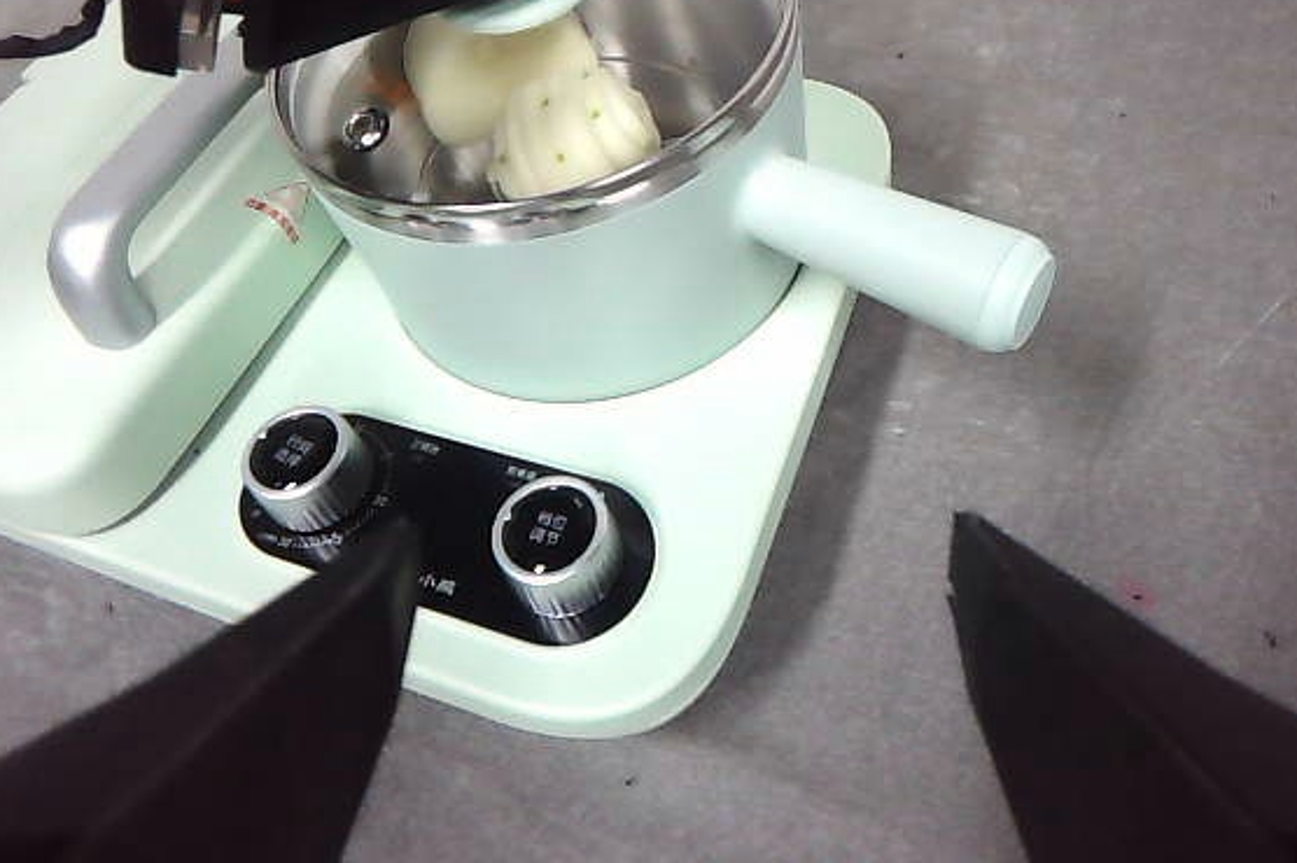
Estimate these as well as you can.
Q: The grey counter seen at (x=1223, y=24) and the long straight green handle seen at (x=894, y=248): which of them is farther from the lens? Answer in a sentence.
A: In this photo, of the grey counter seen at (x=1223, y=24) and the long straight green handle seen at (x=894, y=248), the more distant one is the grey counter.
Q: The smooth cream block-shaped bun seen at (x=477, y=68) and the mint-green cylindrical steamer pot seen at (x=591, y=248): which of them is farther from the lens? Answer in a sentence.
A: In this photo, of the smooth cream block-shaped bun seen at (x=477, y=68) and the mint-green cylindrical steamer pot seen at (x=591, y=248), the more distant one is the smooth cream block-shaped bun.
